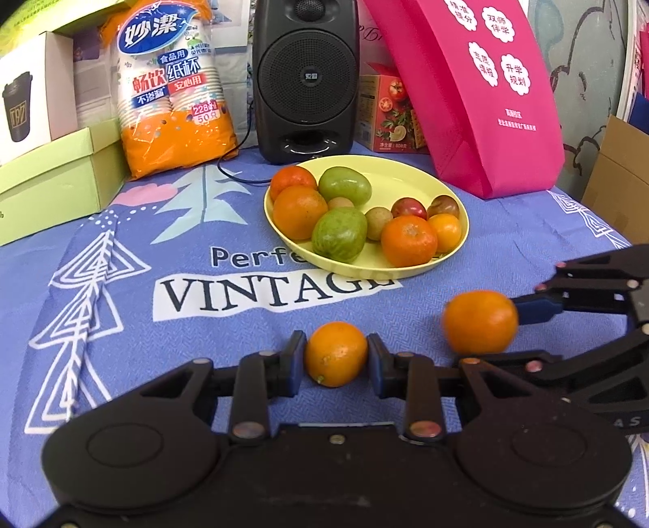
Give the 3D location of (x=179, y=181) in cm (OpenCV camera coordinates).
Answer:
(-17.8, -9.9, 30.5)

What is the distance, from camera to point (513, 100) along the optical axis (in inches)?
13.54

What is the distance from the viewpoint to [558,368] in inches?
3.86

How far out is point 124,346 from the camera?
0.141m

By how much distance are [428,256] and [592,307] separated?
0.398 ft

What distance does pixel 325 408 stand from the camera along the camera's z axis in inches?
5.32

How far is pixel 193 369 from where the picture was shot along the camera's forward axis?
8.6 centimetres

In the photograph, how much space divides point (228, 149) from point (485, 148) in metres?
0.308

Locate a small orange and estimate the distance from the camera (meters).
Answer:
(336, 353), 0.134 meters

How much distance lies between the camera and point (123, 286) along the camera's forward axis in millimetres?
178

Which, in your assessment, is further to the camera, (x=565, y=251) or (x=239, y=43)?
(x=239, y=43)

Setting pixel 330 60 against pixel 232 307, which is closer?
pixel 232 307

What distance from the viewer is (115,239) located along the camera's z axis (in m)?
0.222

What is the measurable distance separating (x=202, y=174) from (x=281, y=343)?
25.1 centimetres

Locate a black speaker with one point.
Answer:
[306, 81]

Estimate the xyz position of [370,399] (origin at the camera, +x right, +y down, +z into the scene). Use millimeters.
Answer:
(18, 65, 141)

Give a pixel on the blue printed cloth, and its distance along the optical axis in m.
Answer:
(162, 243), 0.219 m

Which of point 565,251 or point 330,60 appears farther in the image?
point 330,60

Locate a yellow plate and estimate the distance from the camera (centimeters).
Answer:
(410, 178), 31.7 centimeters

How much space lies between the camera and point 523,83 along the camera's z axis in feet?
1.139

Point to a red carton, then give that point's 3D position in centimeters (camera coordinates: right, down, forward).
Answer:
(389, 113), at (7.3, -20.7, 36.6)

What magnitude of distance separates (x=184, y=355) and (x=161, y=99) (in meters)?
0.302
